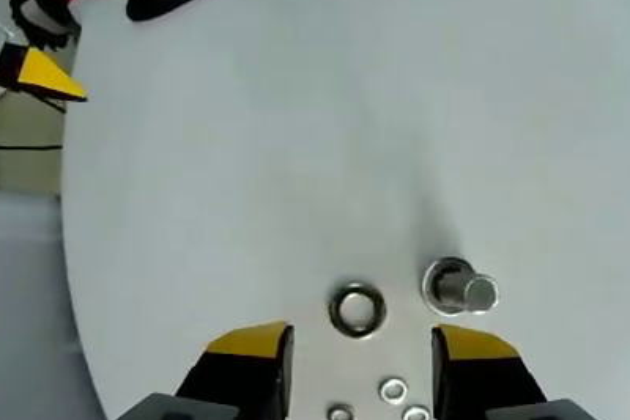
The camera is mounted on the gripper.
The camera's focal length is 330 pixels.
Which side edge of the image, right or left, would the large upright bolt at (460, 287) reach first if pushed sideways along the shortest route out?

Right.

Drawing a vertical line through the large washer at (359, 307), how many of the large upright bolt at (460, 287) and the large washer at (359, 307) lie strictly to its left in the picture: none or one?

None.

